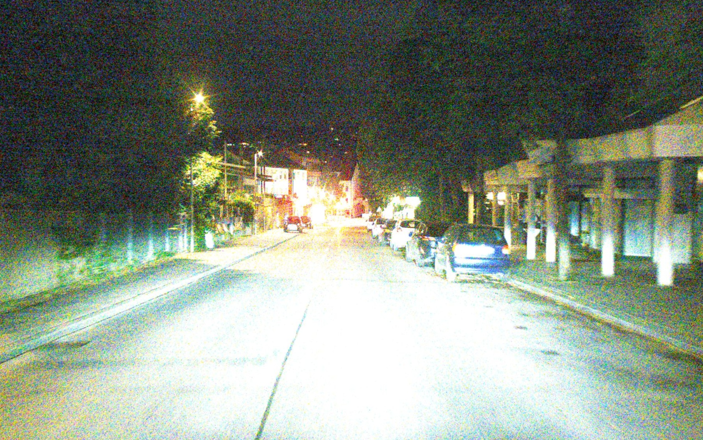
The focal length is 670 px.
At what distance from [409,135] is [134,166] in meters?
19.9

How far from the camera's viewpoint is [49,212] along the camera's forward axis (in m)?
12.6

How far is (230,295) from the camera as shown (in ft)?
44.1

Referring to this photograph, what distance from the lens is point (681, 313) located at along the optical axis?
33.7 ft

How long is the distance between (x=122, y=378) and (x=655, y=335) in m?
6.83

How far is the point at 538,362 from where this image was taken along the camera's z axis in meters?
7.28

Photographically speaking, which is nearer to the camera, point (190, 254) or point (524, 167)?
point (524, 167)

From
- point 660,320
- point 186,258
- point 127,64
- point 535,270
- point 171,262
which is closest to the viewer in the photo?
point 660,320

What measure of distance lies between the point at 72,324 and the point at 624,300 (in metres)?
8.95

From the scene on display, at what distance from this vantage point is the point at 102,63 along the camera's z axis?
15277mm

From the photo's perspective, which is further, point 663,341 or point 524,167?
point 524,167

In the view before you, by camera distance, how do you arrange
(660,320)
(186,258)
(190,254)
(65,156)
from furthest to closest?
1. (190,254)
2. (186,258)
3. (65,156)
4. (660,320)

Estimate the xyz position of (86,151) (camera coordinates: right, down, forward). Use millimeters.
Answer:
(-5754, -1407, 14728)

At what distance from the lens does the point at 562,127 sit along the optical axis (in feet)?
52.5

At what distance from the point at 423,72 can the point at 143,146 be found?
41.1 ft

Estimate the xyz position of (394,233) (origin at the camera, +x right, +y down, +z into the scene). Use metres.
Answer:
(2.12, 0.62, 33.09)

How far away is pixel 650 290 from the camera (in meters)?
13.0

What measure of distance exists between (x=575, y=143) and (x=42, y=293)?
502 inches

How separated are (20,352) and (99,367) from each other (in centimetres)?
138

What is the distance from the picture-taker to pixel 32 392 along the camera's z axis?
6.15 metres

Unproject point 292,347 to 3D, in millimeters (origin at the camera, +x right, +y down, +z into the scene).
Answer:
(-701, 1431, 7987)

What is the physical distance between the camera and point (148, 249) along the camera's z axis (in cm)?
2045

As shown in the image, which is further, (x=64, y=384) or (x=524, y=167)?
(x=524, y=167)
